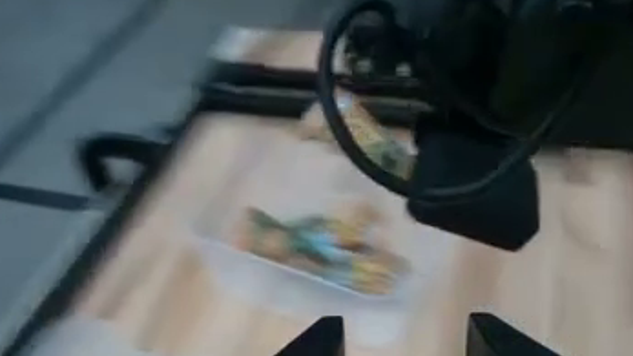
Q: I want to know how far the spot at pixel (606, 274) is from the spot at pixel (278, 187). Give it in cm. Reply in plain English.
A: My estimate is 31.9 centimetres.
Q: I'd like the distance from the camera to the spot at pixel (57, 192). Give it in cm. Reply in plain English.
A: 208.5 centimetres, roughly.
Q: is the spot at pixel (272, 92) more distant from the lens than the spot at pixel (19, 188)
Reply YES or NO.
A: NO
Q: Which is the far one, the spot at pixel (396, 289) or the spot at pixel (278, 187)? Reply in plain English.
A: My answer is the spot at pixel (278, 187).
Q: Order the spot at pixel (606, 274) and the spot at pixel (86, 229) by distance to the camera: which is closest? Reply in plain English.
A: The spot at pixel (606, 274) is nearer.
